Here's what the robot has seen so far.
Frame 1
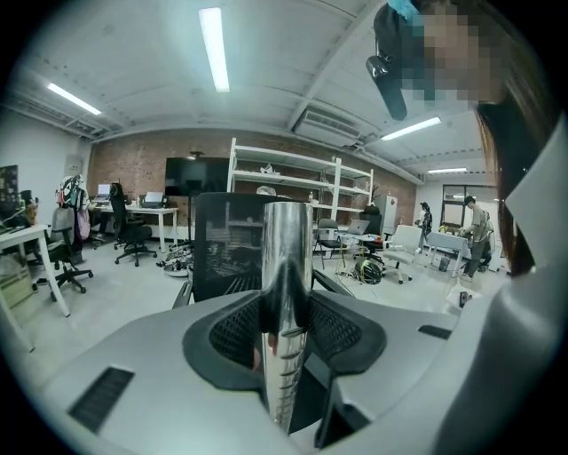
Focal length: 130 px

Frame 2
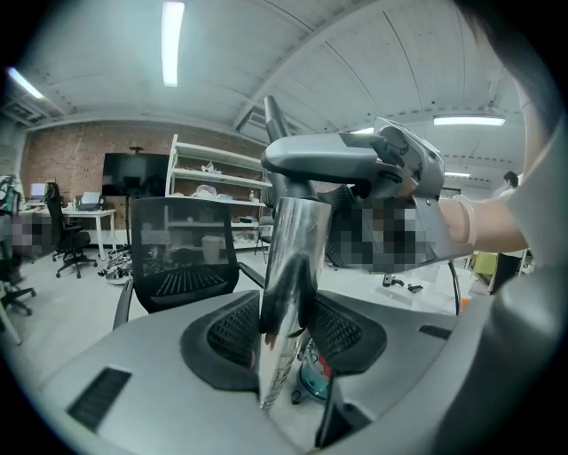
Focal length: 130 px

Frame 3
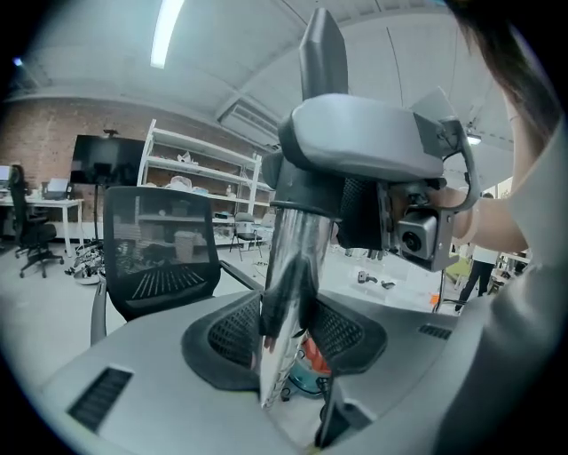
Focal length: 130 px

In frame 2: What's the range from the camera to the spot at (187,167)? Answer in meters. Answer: 2.39 m.
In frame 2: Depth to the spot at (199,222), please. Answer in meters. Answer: 0.64 m.
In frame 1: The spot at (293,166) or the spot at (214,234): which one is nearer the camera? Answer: The spot at (214,234).
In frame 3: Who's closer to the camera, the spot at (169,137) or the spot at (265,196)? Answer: The spot at (169,137).
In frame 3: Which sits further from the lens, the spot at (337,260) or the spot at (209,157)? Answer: The spot at (337,260).
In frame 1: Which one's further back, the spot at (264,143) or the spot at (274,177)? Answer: The spot at (264,143).
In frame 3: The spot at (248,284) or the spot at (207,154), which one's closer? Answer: The spot at (248,284).
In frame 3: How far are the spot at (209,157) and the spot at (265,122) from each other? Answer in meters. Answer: 1.48 m.
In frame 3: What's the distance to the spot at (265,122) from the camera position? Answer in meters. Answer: 2.57 m.
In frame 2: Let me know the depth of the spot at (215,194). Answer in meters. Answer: 2.32 m.
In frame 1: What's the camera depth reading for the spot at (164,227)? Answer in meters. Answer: 2.48 m.
